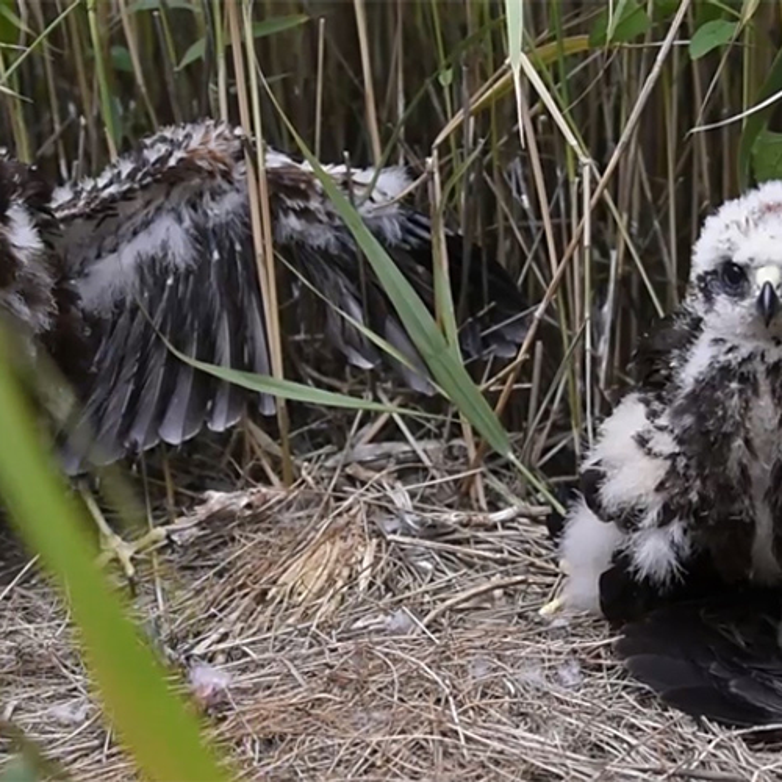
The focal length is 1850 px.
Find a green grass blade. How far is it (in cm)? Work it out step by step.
Position in the image: (413, 318)
Opposite edges: (269, 93), (507, 455)
Size in pixels = √((507 - 269)² + (455 - 93)²) = 433 px
Actual size ≈ 35.0 cm
Depth = focal length · actual size / size in pixels = 1850 · 35.0 / 433 = 149.5 cm
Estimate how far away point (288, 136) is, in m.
1.780
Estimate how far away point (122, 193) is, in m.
1.647
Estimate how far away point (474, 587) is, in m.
1.536
